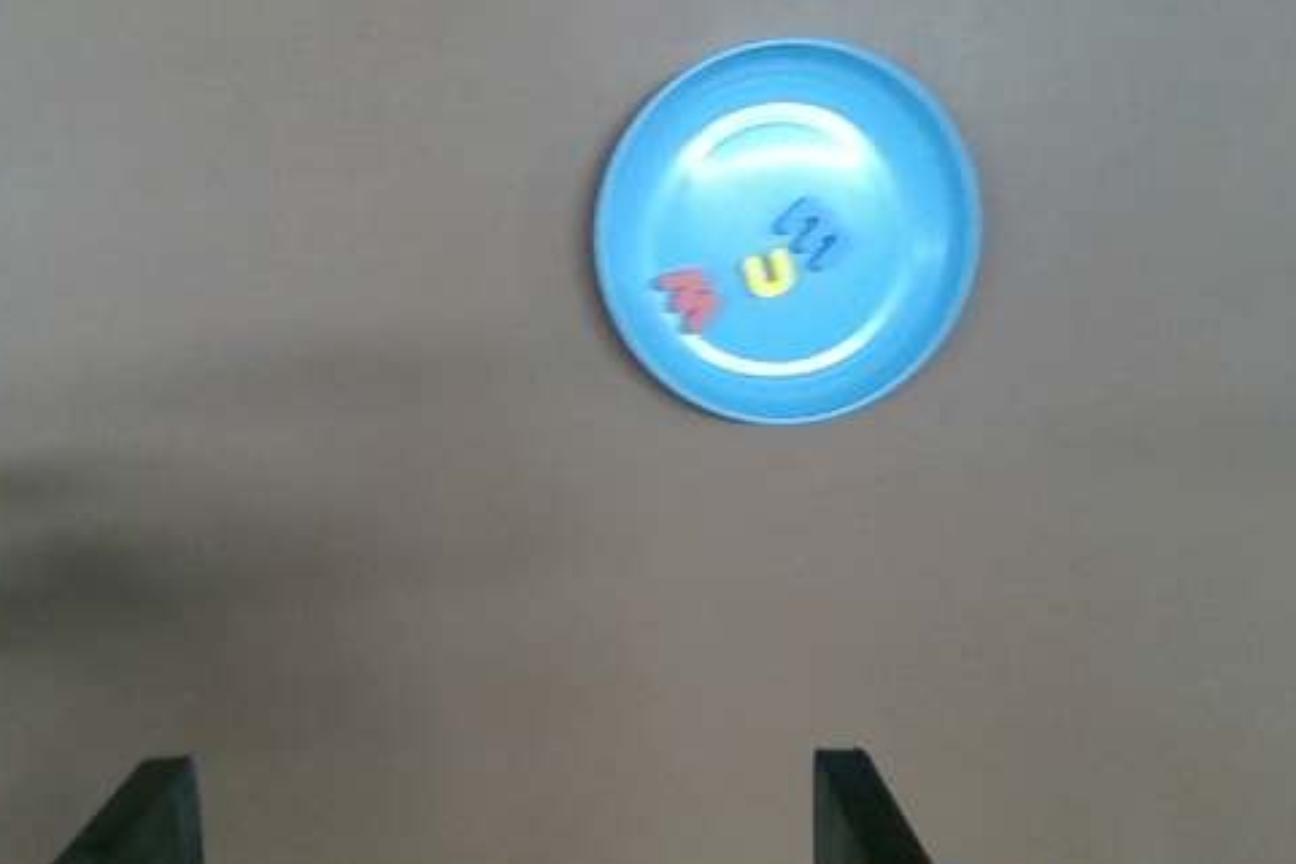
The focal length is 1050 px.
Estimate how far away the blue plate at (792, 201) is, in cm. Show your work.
Actual size ≈ 20.0 cm
Opposite edges: (613, 318), (963, 143)
Size in pixels = √((963 − 613)² + (318 − 143)²) = 391 px
Distance = focal length × actual size / size in pixels = 1050 × 20.0 / 391 = 53.7 cm
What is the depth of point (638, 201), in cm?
54.8
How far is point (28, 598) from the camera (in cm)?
59.7
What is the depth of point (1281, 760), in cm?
62.3
